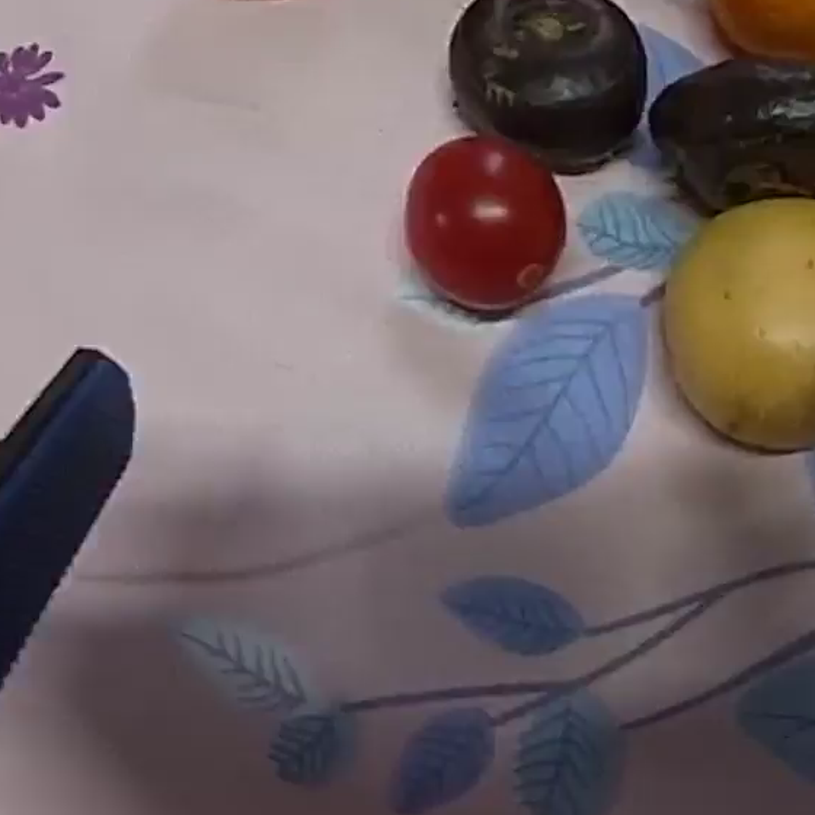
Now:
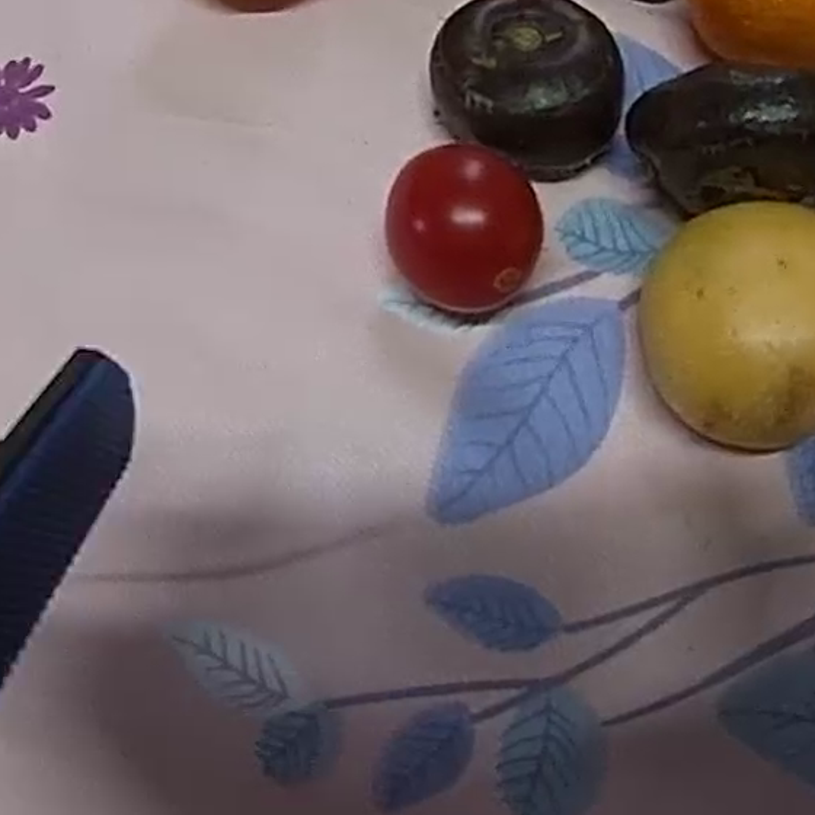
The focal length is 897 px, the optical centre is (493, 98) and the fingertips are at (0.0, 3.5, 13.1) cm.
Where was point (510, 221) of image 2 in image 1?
[532, 216]
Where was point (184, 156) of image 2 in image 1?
[207, 146]
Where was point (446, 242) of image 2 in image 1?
[467, 237]
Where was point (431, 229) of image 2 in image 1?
[452, 223]
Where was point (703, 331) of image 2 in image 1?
[730, 330]
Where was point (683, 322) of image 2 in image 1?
[709, 321]
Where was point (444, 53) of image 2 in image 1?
[464, 42]
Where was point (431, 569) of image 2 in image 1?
[450, 571]
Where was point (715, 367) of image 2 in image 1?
[741, 367]
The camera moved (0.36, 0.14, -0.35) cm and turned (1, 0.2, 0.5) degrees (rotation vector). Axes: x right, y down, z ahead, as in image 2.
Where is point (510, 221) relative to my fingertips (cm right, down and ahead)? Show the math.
Same point in image 1: (532, 216)
Lens distortion: small
Without the rotation = (532, 216) rotated by (-1, -0.2, -0.5) degrees = (530, 232)
Parallax in x = 530 − 510 = 20 px
Pixels from centre = 530 − 493 = 37 px
Depth = (focal length × move right − pixels from centre × move ahead) ÷ parallax = (897 × 0.36 − 37 × (-0.35)) ÷ 20 = (322.92 − (-12.95)) ÷ 20 = 335.87 ÷ 20 = 16.8 cm
Right of the camera = (x − centre x) × depth ÷ focal length = (510 − 493) × 16.8 ÷ 897 = 0.3 cm
Down from the camera = (y − centre y) × depth ÷ focal length = (221 − 98) × 16.8 ÷ 897 = 2.3 cm
From the fingertips = (right, down, depth) − fingertips = (0.3, 2.3, 16.8) − (0.0, 3.5, 13.1) = (0.3, -1.2, 3.7) cm
Is that point where the fingertips would close? no
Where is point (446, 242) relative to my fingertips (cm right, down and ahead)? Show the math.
Same point in image 1: (467, 237)
Lens distortion: small
Without the rotation = (467, 237) rotated by (-1, -0.2, -0.5) degrees = (465, 253)
Parallax in x = 465 − 446 = 19 px
Pixels from centre = 465 − 493 = -28 px
Depth = (focal length × move right − pixels from centre × move ahead) ÷ parallax = (897 × 0.36 − (-28) × (-0.35)) ÷ 19 = (322.92 − 9.8) ÷ 19 = 313.12 ÷ 19 = 16.5 cm
Right of the camera = (x − centre x) × depth ÷ focal length = (446 − 493) × 16.5 ÷ 897 = -0.9 cm
Down from the camera = (y − centre y) × depth ÷ focal length = (242 − 98) × 16.5 ÷ 897 = 2.6 cm
From the fingertips = (right, down, depth) − fingertips = (-0.9, 2.6, 16.5) − (0.0, 3.5, 13.1) = (-0.9, -0.9, 3.4) cm
Is that point where the fingertips would close? no
